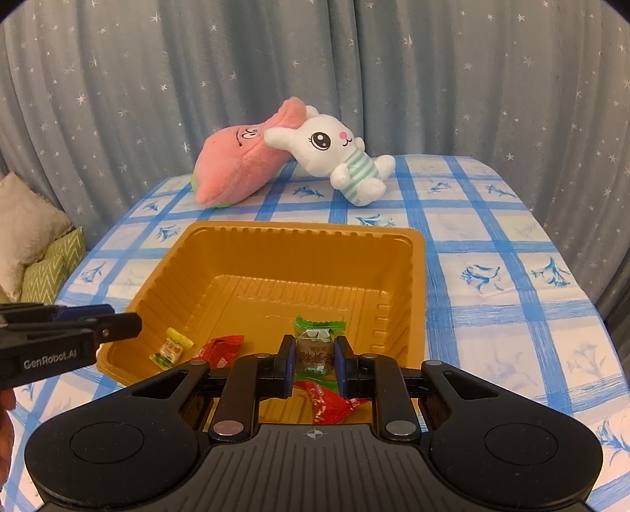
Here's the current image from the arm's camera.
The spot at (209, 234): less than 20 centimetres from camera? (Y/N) N
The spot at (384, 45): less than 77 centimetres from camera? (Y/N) Y
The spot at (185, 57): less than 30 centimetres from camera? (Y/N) N
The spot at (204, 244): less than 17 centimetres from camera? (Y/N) N
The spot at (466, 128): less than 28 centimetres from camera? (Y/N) N
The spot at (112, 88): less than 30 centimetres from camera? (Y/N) N
